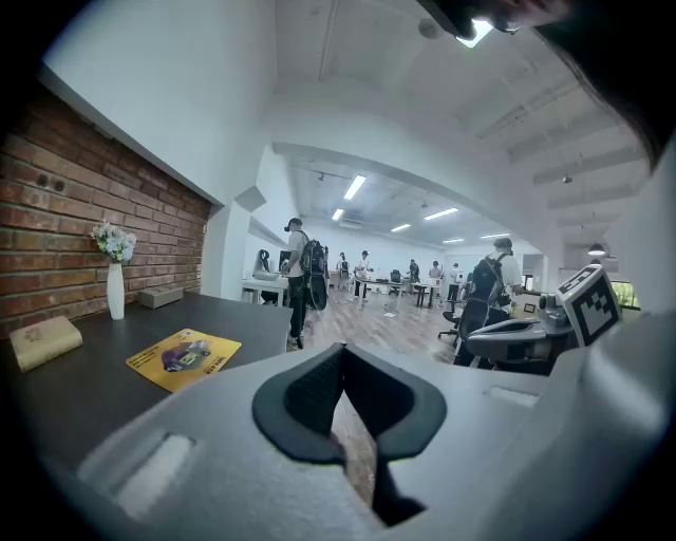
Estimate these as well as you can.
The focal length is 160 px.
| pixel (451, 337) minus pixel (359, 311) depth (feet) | -4.1 |
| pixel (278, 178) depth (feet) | 7.9 |
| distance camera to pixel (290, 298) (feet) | 6.3 |
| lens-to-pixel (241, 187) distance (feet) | 3.6 |
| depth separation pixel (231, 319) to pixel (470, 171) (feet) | 3.4 |
